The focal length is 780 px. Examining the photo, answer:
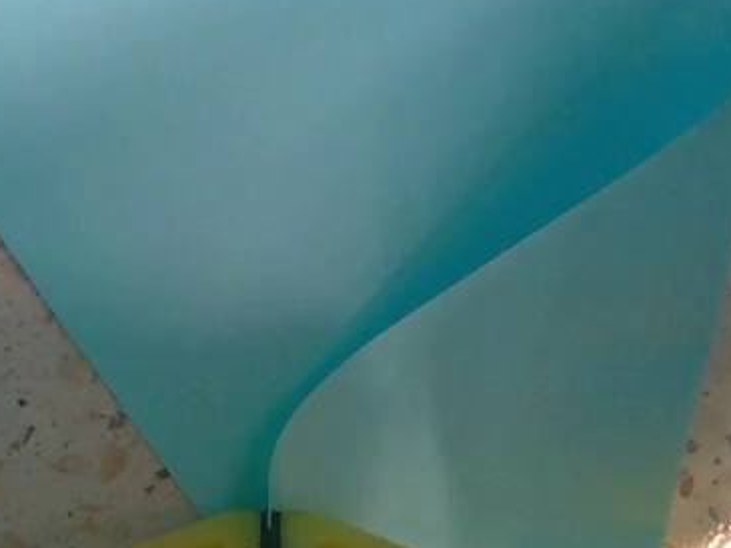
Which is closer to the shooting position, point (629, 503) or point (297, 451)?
point (297, 451)

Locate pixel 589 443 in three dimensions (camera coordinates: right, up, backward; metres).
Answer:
(0.030, -0.023, -0.111)

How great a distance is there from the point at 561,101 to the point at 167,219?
0.05 metres

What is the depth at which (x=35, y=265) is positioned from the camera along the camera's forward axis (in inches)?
3.15

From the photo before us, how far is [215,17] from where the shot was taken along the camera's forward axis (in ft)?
0.28

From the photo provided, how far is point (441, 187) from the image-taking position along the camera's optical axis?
0.10 metres

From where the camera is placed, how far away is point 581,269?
4.21 inches

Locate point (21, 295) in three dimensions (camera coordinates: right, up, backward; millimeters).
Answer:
(-37, -2, -80)

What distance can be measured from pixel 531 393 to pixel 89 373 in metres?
0.06

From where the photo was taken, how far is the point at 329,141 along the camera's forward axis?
91mm

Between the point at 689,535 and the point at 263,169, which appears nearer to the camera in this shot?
the point at 263,169

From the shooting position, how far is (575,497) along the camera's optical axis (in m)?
0.11

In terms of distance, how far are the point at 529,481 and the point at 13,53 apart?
0.08 m

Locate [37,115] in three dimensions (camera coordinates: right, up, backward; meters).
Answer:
(-0.035, 0.017, -0.078)

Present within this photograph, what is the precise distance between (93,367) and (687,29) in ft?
0.29

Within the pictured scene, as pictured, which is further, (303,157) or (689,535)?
(689,535)

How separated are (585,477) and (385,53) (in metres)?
0.06

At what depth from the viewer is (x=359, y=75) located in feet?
0.30

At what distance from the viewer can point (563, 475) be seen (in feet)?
0.36

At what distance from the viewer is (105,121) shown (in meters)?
0.08
